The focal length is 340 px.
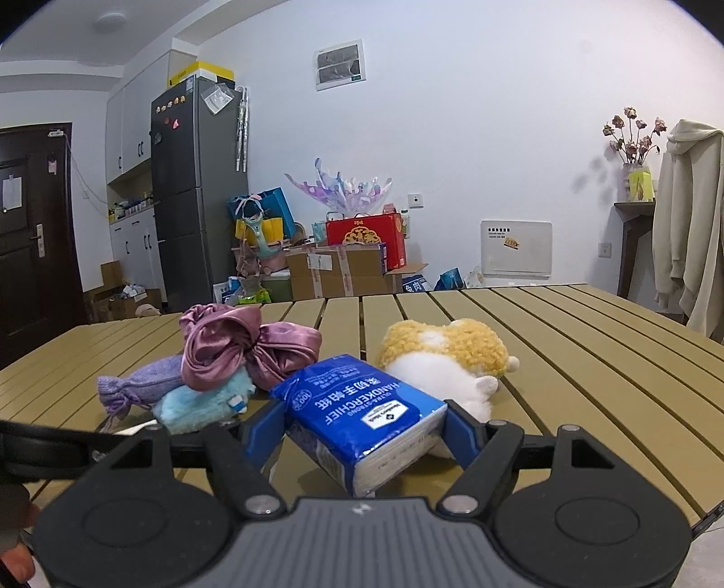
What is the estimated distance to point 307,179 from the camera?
211.5 cm

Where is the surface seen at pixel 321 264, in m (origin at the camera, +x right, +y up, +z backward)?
(-0.201, 0.296, -1.589)

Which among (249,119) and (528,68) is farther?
(249,119)

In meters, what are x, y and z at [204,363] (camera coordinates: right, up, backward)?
(-0.105, -0.024, -0.203)

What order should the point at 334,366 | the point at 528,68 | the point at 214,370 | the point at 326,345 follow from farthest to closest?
1. the point at 528,68
2. the point at 326,345
3. the point at 214,370
4. the point at 334,366

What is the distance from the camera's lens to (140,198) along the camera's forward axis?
247.6 cm

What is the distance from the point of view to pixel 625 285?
5.043ft

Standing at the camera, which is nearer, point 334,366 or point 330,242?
point 334,366

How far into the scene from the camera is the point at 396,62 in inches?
65.07

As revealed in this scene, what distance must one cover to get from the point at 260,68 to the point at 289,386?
2789 millimetres

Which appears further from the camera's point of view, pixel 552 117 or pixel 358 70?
pixel 358 70

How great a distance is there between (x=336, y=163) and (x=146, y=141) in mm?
1801

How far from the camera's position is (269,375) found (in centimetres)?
25.7

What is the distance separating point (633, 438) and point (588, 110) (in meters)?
2.149

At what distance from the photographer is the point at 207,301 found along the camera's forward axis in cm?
203.6

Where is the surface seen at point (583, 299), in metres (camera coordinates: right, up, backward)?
(0.370, 0.046, -0.481)

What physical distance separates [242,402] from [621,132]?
7.078 feet

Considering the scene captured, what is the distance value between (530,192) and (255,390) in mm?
1949

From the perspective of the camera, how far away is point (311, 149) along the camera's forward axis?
80.29 inches

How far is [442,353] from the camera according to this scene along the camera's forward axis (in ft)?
0.689

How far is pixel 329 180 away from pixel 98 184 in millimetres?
2552

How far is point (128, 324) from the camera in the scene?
577mm

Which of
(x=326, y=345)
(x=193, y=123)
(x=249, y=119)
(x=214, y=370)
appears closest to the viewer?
(x=214, y=370)
